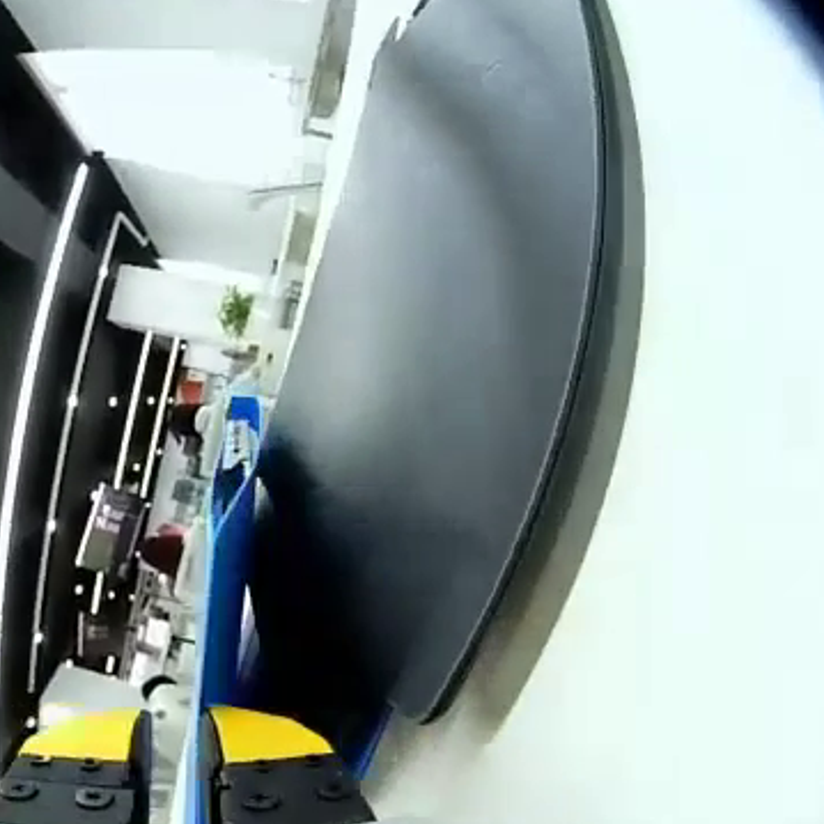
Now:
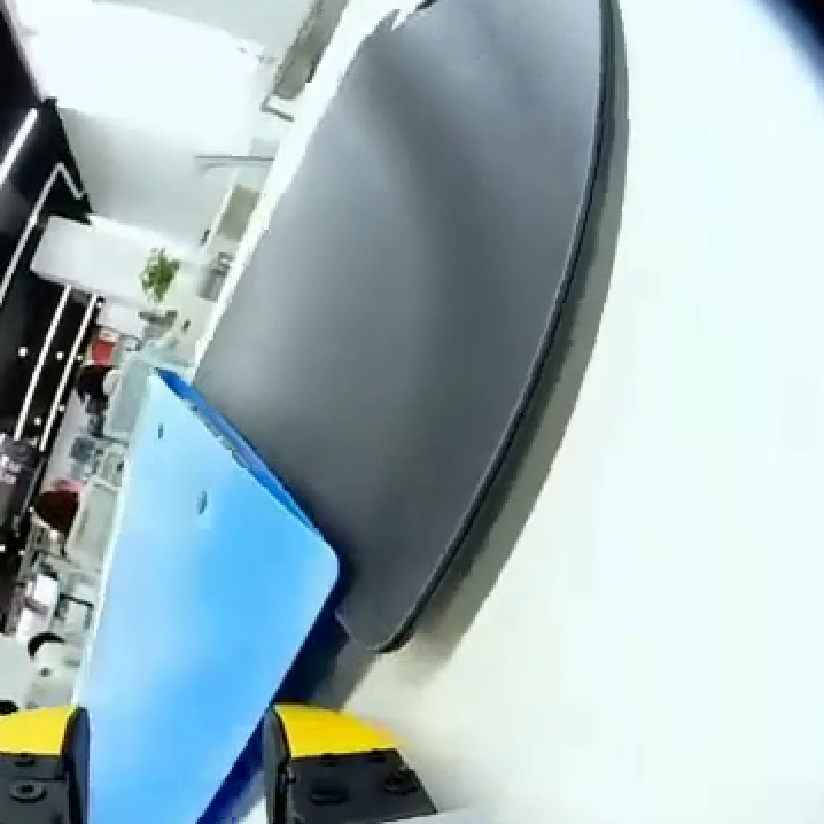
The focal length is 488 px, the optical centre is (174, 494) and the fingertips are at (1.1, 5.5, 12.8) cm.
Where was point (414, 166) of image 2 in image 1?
[451, 172]
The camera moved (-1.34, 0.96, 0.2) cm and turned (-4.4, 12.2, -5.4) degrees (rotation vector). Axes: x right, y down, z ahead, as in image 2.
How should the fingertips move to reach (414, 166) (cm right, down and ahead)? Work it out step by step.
Same point in image 1: (451, 172)
Lens distortion: too large to triangulate
Estimated depth ≈ 13.9 cm
Right of the camera ≈ 9.2 cm
Down from the camera ≈ -12.6 cm
From the fingertips = (right, down, depth) − fingertips = (9.2, -12.6, 13.9) − (1.1, 5.5, 12.8) = (8.1, -18.1, 1.1) cm
Between the fingers? no
